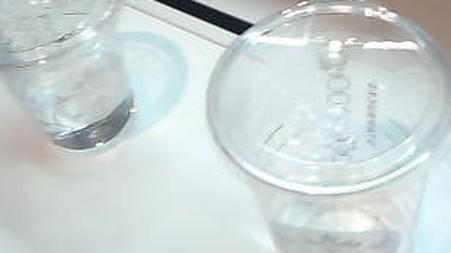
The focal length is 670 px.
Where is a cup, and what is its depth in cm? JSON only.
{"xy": [332, 99], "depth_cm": 25.3}
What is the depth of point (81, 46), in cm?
36.2
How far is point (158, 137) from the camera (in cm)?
43.8
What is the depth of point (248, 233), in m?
0.38
